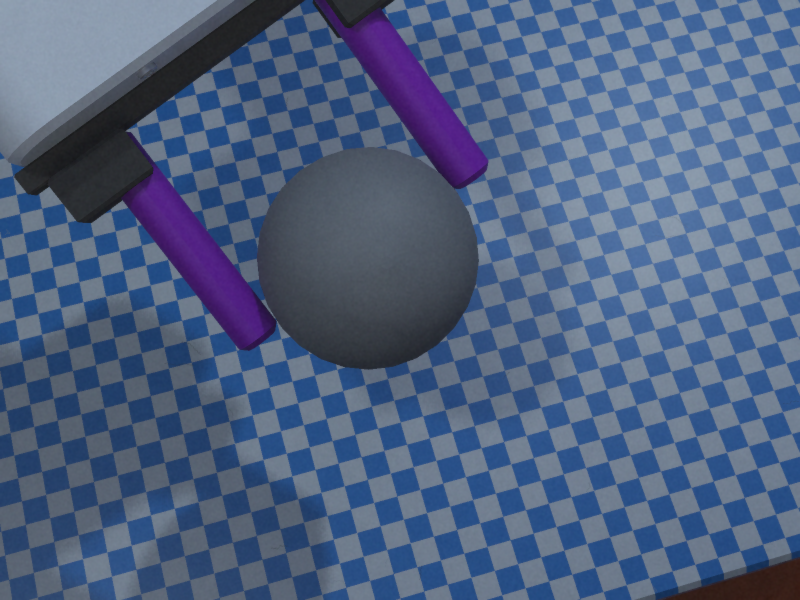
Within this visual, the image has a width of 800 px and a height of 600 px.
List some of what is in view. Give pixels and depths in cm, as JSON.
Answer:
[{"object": "ball", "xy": [367, 258], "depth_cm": 25.5}]

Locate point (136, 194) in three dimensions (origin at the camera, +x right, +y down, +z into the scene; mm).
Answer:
(-63, -25, 266)

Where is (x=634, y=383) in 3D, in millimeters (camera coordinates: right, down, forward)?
(84, 30, 395)

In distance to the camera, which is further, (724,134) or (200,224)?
(724,134)

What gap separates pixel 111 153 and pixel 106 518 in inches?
6.36

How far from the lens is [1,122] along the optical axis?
243 mm

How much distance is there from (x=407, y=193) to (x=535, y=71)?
0.646 feet

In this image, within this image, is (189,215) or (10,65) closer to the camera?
(10,65)

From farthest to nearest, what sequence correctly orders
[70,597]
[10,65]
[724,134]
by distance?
[724,134], [70,597], [10,65]

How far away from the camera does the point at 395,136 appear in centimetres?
42.8

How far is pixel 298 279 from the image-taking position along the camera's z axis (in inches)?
10.26

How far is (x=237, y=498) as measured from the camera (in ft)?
1.241

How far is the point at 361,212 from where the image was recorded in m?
0.257

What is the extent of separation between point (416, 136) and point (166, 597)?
0.183 meters

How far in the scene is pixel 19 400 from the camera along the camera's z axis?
0.389 meters

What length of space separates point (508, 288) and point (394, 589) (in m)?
0.116

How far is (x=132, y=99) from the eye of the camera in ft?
0.870

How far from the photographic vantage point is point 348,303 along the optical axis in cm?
25.8
